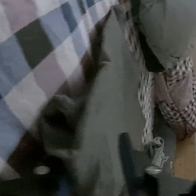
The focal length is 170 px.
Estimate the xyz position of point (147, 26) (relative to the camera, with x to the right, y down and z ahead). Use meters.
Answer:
(0.142, -0.202, 0.439)

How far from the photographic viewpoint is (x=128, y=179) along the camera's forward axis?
82 mm

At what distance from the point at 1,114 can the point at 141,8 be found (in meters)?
0.457

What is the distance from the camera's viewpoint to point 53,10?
0.106 meters

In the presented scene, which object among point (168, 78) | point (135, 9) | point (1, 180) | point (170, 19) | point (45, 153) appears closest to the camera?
point (1, 180)

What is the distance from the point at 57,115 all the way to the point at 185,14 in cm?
46.2

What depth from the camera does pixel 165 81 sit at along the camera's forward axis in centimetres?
92.4

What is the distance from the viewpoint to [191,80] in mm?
1009

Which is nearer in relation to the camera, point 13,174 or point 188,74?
point 13,174

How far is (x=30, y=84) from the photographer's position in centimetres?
9.4

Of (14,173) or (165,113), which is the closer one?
(14,173)

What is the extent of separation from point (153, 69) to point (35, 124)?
0.632m

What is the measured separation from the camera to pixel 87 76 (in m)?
0.155

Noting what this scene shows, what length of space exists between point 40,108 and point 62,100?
19mm

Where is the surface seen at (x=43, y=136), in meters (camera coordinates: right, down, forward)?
(-0.035, 0.025, 0.104)

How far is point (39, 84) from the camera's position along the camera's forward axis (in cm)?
10.1

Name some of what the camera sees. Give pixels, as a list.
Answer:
- grey-green garment (113, 112)

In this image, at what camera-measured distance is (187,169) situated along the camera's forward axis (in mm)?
1181
